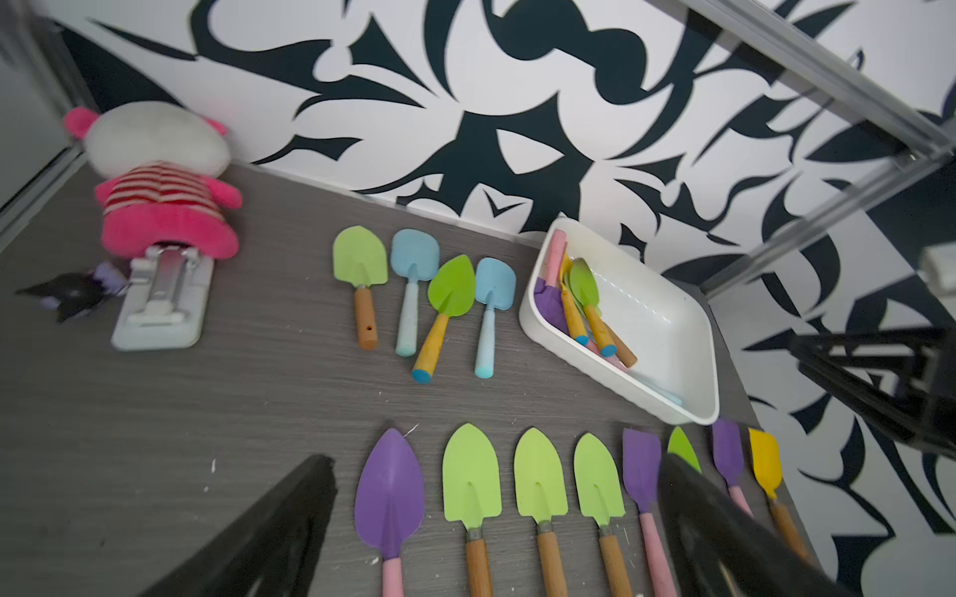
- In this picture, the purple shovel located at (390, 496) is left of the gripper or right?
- Left
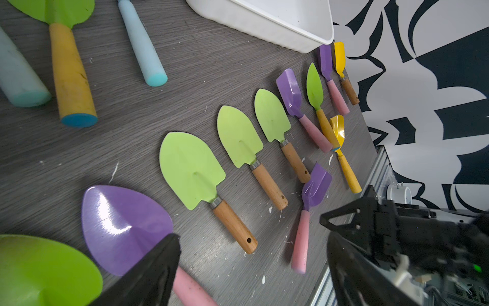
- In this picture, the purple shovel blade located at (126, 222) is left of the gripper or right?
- Left
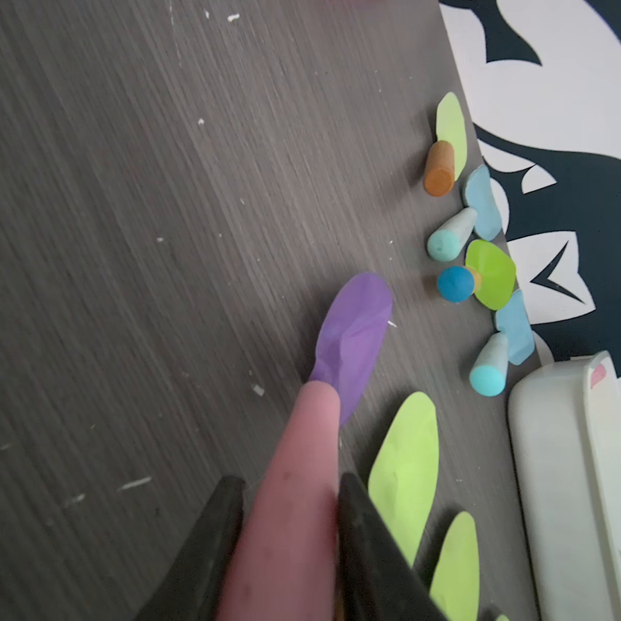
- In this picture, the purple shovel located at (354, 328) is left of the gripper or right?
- Right
